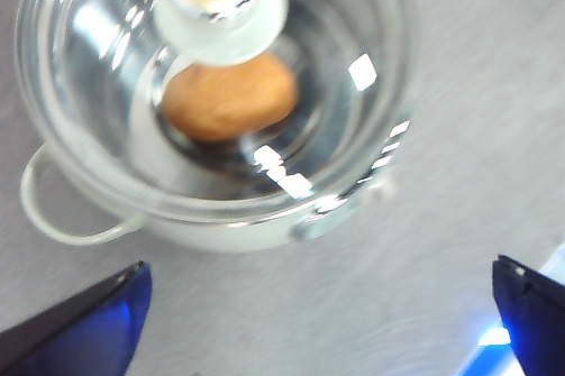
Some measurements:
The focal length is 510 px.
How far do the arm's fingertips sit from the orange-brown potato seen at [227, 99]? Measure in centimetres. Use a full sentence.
The gap from the gripper tips to the orange-brown potato seen at [227, 99] is around 23.8 centimeters.

